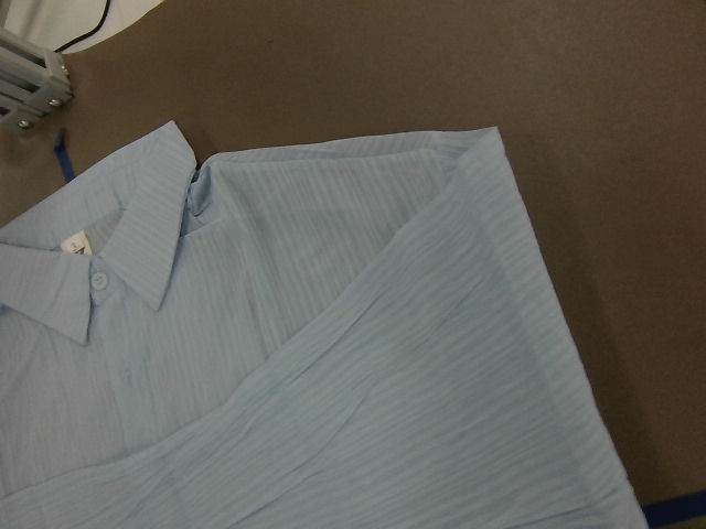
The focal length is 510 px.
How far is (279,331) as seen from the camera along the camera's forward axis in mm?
301

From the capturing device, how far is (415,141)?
11.11 inches

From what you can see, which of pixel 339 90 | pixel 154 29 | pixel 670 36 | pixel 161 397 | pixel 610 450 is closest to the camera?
pixel 610 450

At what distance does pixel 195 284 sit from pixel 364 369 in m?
0.127

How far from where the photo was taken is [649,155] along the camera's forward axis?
24.3 centimetres

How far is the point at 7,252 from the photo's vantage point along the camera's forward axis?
38.9cm

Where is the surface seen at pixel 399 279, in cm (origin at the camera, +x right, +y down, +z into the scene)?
(2.5, 0.9, 27.7)

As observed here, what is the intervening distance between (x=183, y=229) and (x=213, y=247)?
27mm

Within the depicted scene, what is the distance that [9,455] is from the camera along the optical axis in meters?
0.374

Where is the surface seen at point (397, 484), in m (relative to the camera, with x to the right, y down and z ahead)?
(0.023, 0.115, 0.265)

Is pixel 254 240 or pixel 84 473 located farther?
pixel 84 473

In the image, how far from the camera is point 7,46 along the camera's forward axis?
34.0 cm

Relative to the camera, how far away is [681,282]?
23.2cm

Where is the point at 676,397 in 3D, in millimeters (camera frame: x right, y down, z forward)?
(144, 60, 227)

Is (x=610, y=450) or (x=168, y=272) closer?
(x=610, y=450)

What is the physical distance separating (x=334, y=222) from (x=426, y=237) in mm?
57

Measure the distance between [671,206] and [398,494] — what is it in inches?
7.64

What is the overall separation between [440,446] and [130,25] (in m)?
0.356

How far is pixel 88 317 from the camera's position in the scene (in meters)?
0.356

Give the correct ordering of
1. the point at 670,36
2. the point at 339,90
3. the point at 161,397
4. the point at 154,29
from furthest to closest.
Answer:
1. the point at 154,29
2. the point at 161,397
3. the point at 339,90
4. the point at 670,36

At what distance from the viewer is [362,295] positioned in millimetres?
285

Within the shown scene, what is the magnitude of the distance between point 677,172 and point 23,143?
1.469 feet

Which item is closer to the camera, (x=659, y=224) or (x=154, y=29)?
(x=659, y=224)
